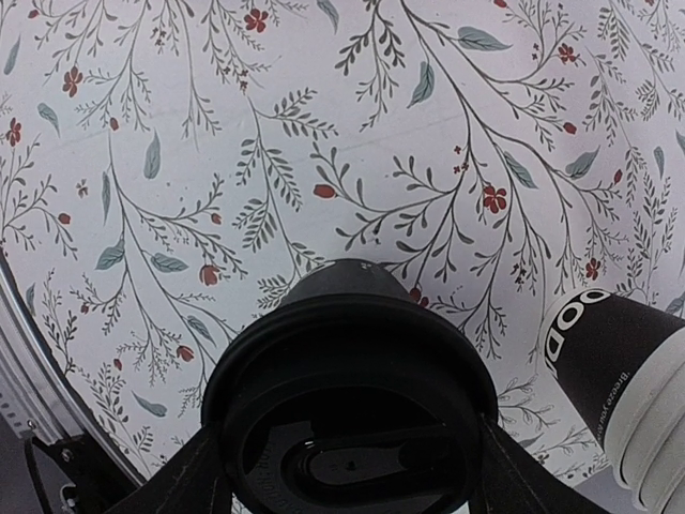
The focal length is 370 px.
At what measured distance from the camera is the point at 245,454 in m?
0.081

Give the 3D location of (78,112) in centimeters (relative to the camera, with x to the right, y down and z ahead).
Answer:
(-16.2, -8.6, 17.0)

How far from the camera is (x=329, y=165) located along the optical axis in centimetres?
18.4

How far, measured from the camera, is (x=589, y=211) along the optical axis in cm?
19.3

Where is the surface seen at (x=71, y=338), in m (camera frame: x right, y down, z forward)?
(-0.194, 0.060, 0.204)

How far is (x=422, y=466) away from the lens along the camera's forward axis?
0.280 feet

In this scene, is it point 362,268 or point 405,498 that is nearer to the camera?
point 405,498

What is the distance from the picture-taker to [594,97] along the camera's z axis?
0.578 ft

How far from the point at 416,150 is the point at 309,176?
58mm

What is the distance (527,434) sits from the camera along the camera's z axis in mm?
233

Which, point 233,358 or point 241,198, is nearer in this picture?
point 233,358

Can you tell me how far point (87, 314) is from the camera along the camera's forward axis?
0.200 metres

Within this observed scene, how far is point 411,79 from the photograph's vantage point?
0.174m

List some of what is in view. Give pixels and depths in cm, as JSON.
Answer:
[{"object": "black coffee cup", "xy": [348, 397], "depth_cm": 8.0}]

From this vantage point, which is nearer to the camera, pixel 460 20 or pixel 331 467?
pixel 331 467

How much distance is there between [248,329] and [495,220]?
0.156m

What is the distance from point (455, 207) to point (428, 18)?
0.106 m

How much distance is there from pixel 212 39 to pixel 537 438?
351 mm
